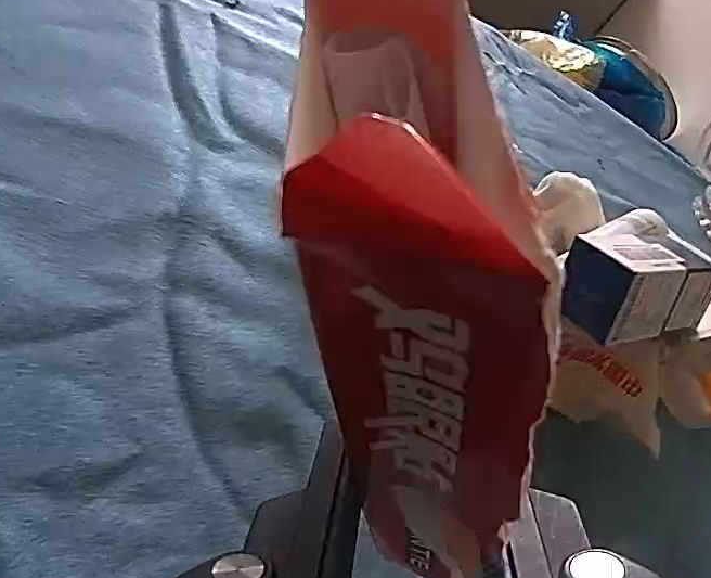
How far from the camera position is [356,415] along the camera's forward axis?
73mm

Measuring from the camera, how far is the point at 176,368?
21.5 cm

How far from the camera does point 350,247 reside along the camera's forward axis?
58mm

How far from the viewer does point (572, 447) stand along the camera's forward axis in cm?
29.1

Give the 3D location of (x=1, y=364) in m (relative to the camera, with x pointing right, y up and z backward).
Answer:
(-0.108, -0.023, -0.182)

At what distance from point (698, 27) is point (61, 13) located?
46.91 inches

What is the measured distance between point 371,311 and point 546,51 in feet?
3.246

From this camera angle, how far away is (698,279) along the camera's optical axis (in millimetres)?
265

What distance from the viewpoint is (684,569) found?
276 mm

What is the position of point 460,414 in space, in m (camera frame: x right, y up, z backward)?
(0.010, -0.013, -0.066)

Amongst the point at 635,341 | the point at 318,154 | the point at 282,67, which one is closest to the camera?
the point at 318,154

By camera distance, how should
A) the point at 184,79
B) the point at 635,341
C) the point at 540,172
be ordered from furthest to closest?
the point at 540,172 > the point at 184,79 > the point at 635,341

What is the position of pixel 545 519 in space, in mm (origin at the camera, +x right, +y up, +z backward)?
(27, -33, -89)

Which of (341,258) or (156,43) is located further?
(156,43)

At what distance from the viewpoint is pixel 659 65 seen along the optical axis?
116.9cm

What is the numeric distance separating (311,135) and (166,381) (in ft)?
0.531

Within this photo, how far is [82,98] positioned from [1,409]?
14.7 centimetres

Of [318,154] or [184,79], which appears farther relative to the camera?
[184,79]

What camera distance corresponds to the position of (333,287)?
0.062 metres

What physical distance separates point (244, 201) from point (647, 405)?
0.667 feet

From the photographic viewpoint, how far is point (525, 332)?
0.057 m

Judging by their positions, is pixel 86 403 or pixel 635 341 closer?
pixel 86 403

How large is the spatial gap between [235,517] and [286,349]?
7.0 cm
